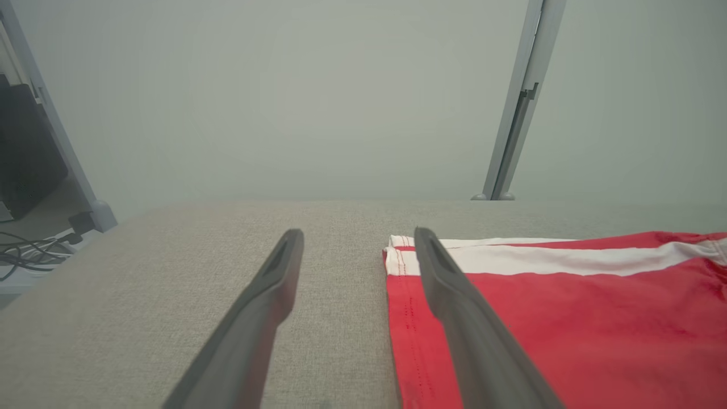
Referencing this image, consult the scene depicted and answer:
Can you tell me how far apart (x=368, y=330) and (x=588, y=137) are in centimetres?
75.2

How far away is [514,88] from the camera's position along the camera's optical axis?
600 mm

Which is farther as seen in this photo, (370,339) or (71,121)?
(71,121)

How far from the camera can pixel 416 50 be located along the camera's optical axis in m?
0.551

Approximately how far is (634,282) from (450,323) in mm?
253

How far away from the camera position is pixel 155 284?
25.2cm

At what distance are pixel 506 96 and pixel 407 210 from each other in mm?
430

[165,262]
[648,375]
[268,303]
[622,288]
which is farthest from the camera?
[165,262]

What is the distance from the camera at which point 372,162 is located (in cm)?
66.0

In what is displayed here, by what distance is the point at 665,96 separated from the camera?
0.601 m

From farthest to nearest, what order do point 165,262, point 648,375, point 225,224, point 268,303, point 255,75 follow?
1. point 255,75
2. point 225,224
3. point 165,262
4. point 648,375
5. point 268,303

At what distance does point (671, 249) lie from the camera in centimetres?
24.7

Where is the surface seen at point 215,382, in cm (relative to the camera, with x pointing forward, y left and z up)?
(5.2, 2.9, -3.2)

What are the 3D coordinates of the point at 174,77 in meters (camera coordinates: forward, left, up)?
(0.538, 0.381, 0.278)

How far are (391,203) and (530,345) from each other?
24.6cm

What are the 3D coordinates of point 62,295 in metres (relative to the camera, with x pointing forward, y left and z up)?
(0.245, 0.285, -0.075)

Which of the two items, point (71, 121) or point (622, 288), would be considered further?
point (71, 121)

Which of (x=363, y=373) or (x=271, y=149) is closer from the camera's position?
(x=363, y=373)

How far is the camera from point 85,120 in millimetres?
559

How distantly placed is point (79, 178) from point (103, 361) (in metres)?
0.678

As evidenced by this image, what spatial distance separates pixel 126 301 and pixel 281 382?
17.0 cm

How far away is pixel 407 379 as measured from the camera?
0.171m

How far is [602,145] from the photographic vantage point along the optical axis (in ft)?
2.168
